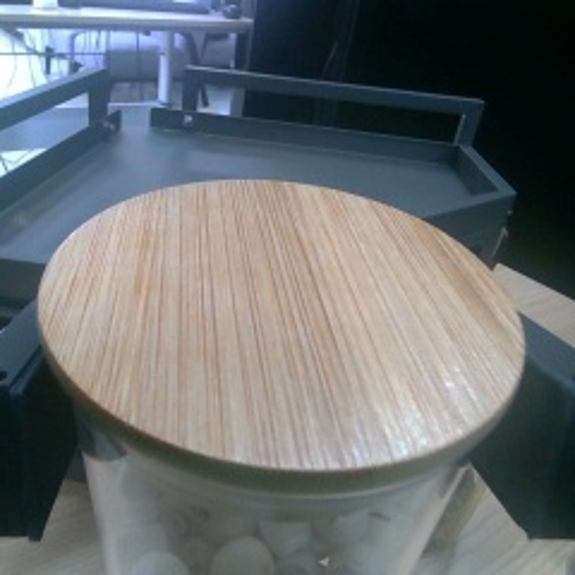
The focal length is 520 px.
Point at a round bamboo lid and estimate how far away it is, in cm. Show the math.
Pixel: (283, 339)
Edges: (38, 300), (519, 369)
Apparent span = √((519 − 38)² + (369 − 300)²) = 486 px
Real span ≈ 5.5 cm
Distance = focal length × real span / apparent span = 520 × 5.5 / 486 = 5.9 cm
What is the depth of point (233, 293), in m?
0.06
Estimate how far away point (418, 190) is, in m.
0.38
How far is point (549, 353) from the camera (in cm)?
7.2
